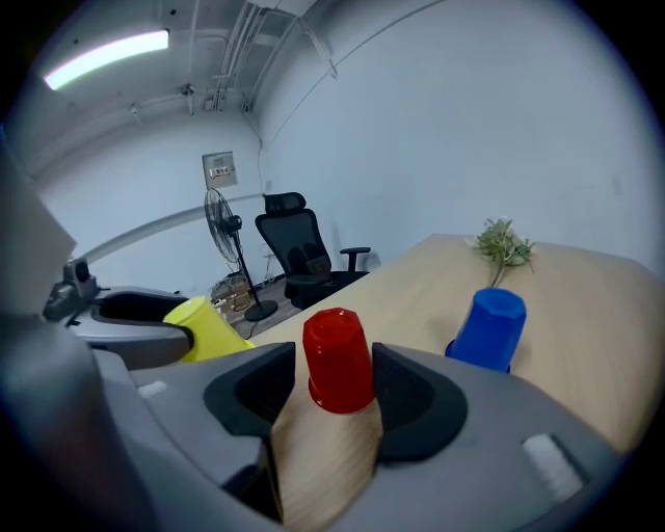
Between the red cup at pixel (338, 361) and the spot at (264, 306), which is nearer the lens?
the red cup at pixel (338, 361)

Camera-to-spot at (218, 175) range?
1.801 m

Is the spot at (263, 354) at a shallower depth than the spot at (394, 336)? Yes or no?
yes

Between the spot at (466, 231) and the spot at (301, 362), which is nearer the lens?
the spot at (301, 362)

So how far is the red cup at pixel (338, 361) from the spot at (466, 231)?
0.888 m

